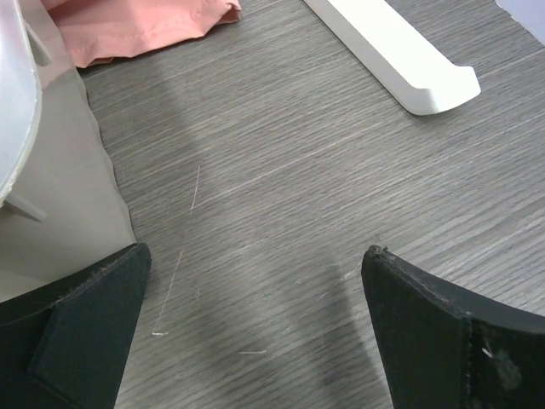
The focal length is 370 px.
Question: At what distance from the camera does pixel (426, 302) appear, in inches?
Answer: 3.7 inches.

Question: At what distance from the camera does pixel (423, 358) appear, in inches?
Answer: 3.8 inches.

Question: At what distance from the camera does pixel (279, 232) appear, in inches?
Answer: 7.8 inches.

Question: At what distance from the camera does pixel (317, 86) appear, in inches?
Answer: 9.3 inches.

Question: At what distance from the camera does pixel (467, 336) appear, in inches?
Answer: 3.0 inches.

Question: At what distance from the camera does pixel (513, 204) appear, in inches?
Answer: 7.7 inches.

